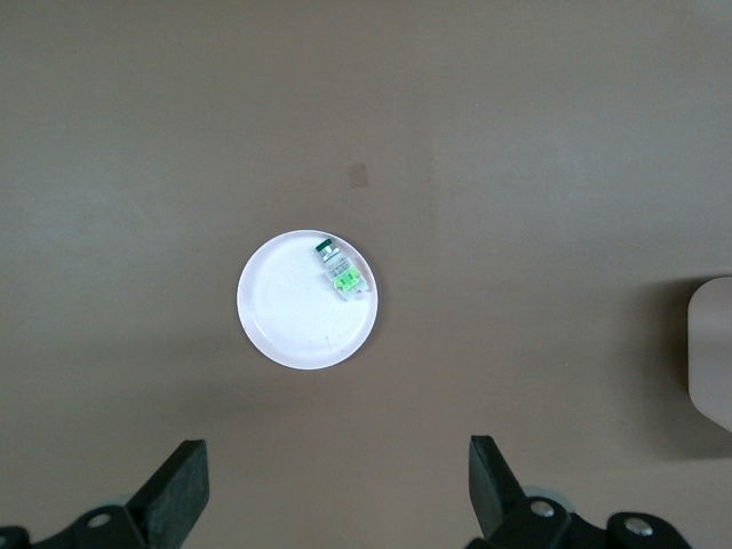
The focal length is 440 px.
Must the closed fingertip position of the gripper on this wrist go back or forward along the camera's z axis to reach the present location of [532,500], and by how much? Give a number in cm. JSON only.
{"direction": "back", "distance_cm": 5.5}

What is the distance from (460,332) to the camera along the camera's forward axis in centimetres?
60.4

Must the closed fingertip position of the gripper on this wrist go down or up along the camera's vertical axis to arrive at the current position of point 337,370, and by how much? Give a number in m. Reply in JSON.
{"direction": "down", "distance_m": 0.062}

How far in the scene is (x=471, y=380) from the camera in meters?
0.608

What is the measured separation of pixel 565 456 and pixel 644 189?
0.383 metres

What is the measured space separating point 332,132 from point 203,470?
20.02 inches

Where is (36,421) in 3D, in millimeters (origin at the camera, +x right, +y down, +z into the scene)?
(-464, 198, 611)

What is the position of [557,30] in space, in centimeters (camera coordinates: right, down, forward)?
(24.6, -32.6, 57.5)

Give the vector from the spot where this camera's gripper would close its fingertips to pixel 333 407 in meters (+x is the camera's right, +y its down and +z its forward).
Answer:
(-0.040, 0.115, 0.446)

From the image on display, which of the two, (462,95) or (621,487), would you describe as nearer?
(462,95)

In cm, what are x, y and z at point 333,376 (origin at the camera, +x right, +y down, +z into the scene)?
(-5.0, 13.4, 60.8)

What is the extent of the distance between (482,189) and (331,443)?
0.403 m

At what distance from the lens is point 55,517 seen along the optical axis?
621 mm

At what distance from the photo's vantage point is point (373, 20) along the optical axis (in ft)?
1.882

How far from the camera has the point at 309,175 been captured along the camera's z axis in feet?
1.929

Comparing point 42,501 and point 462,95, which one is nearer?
point 462,95

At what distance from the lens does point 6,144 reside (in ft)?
1.915

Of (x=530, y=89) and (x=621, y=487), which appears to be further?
(x=621, y=487)

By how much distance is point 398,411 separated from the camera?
2.005 ft

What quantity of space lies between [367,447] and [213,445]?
0.215m

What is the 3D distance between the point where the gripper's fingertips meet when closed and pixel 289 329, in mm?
446

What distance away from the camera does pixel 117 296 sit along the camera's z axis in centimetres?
59.9

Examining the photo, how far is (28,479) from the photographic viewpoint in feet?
2.024

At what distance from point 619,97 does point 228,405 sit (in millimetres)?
670

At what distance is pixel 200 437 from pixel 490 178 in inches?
20.90
